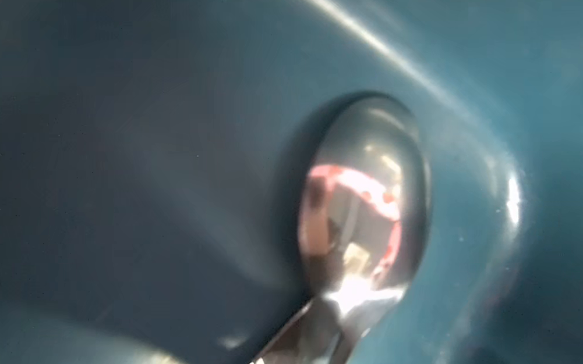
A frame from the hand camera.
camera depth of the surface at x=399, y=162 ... 9 centimetres
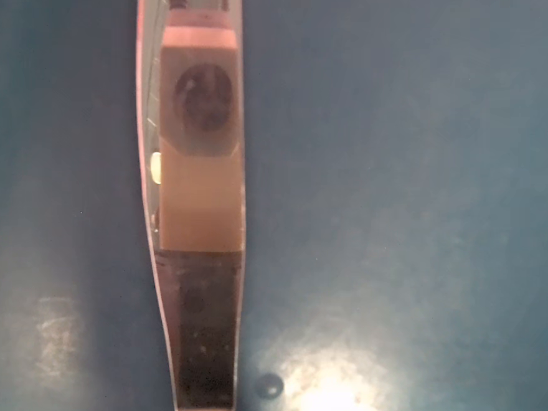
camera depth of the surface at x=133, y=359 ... 7 centimetres
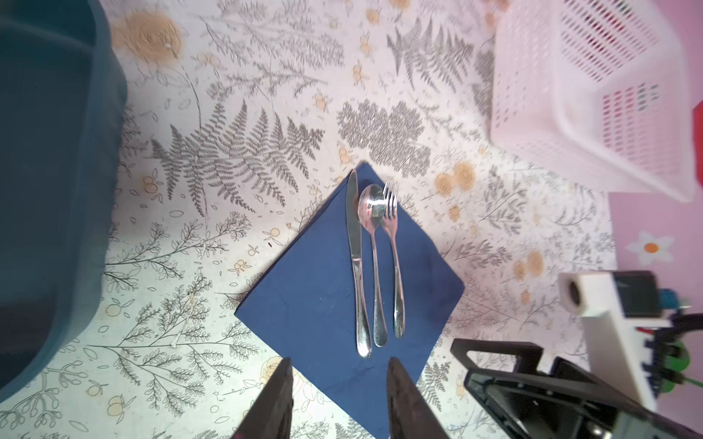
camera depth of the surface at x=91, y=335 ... 18 centimetres
